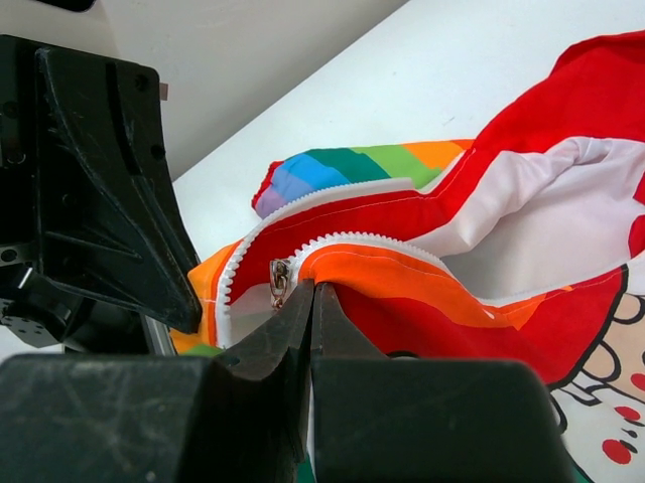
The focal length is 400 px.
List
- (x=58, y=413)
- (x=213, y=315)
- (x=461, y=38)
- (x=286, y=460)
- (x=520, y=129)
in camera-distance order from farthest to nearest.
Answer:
(x=461, y=38), (x=520, y=129), (x=213, y=315), (x=286, y=460), (x=58, y=413)

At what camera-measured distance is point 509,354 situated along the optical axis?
0.623 feet

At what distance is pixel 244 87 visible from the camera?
2.184ft

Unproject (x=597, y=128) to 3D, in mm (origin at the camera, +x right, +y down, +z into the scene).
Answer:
(235, -98, 345)

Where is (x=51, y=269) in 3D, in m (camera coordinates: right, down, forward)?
(-0.127, 0.014, 0.178)

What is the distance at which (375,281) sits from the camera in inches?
5.82

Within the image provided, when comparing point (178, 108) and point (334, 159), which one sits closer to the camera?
point (334, 159)

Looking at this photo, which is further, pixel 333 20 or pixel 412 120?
pixel 333 20

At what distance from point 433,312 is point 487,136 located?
265 millimetres

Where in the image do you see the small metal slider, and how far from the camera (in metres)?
(278, 283), 0.159 metres

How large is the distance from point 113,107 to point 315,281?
12.3 cm

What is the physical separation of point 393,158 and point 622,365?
27.6cm

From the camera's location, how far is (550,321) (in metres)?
0.24

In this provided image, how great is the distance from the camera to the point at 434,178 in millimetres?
372

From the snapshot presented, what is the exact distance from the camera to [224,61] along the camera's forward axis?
63.0 cm

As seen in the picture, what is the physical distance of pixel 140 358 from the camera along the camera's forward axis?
0.03m

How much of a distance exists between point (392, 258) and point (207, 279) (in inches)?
2.91

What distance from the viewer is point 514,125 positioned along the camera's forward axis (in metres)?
0.37
